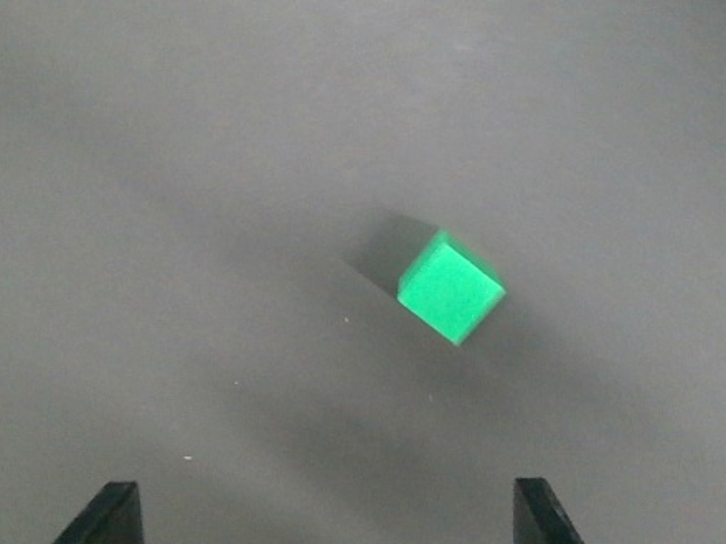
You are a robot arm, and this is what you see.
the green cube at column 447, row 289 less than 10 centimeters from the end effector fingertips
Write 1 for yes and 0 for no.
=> 0
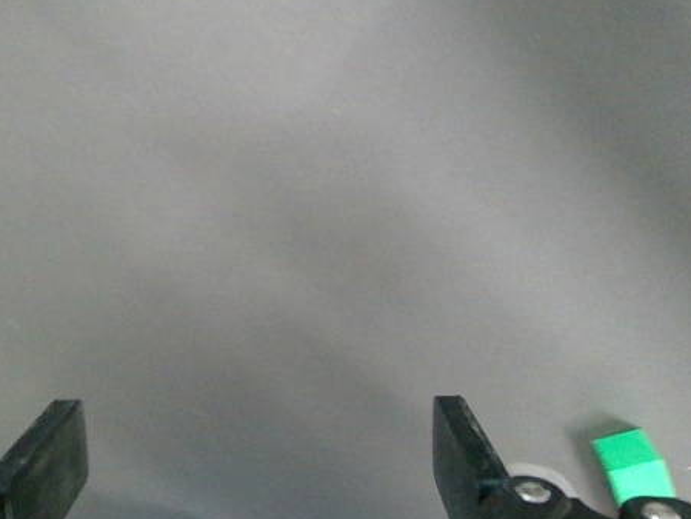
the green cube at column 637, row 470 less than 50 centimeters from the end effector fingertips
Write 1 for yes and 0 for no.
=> 1
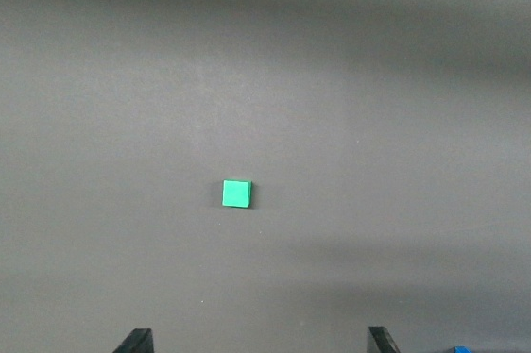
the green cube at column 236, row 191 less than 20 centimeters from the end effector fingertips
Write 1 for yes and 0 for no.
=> 0
